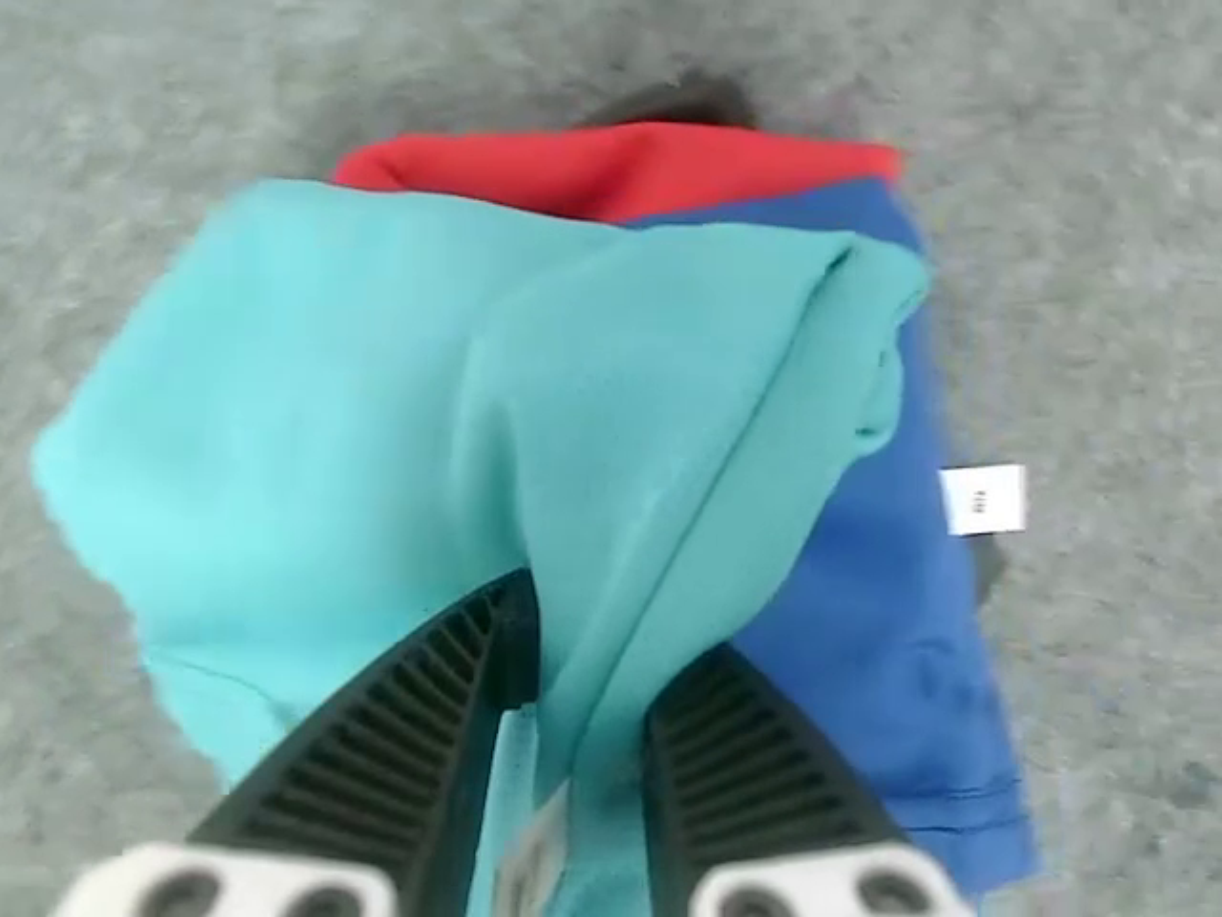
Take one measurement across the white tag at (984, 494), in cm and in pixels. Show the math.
Actual size ≈ 1.8 cm
Opposite edges: (983, 467), (986, 534)
Apparent size = √((986 − 983)² + (534 − 467)²) = 67 px
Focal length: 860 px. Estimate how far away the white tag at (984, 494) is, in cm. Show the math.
Distance from the camera = focal length × actual size / apparent size = 860 × 1.8 / 67 = 23.1 cm
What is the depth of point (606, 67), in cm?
25.0
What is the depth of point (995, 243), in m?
0.242
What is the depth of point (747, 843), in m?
0.082
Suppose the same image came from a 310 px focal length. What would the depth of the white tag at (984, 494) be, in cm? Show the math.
Distance from the camera = focal length × actual size / apparent size = 310 × 1.8 / 67 = 8.3 cm
